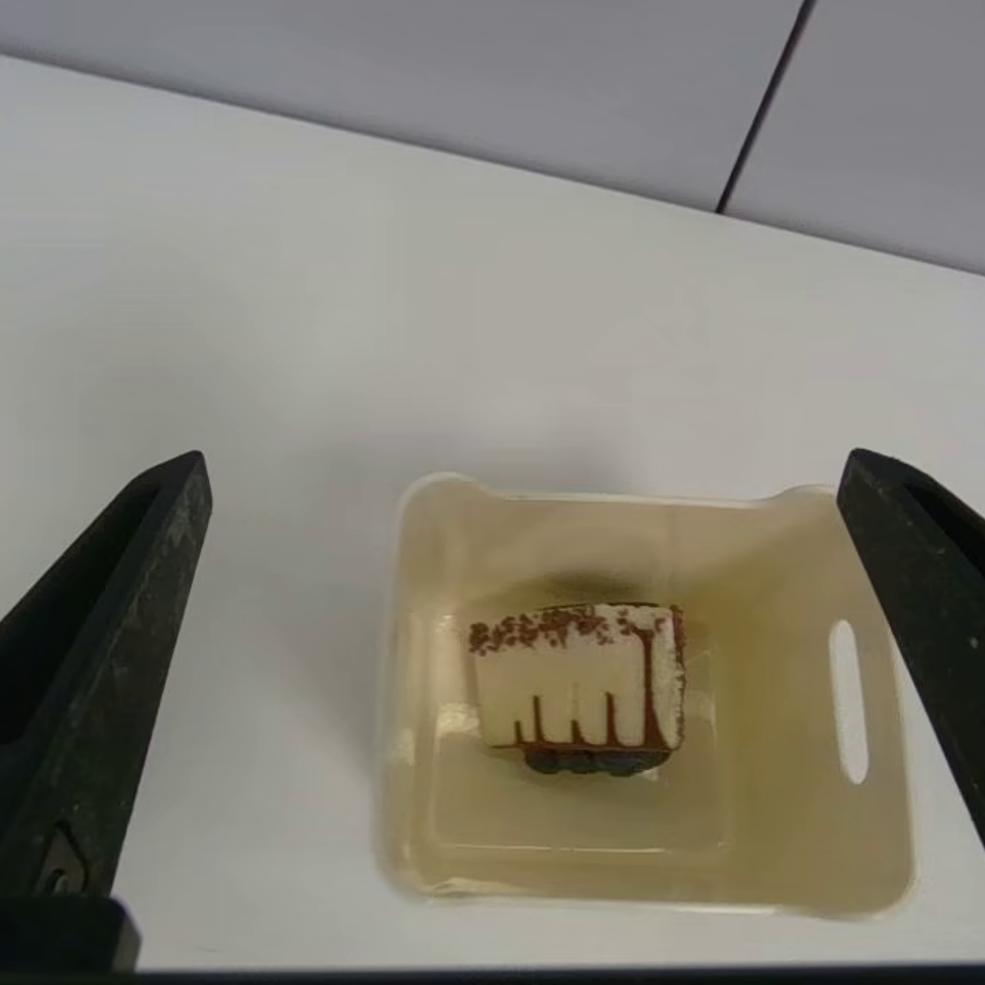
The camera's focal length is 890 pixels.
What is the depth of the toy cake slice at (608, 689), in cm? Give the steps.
True size ~ 6.7 cm
Endpoints: (469, 689), (684, 689)
Size in pixels = 684 - 469 = 215 px
Distance = focal length * true size / size in pixels = 890 * 6.7 / 215 = 27.7 cm
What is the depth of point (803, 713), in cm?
27.3
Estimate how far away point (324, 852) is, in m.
0.30
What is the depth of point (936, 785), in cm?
31.3
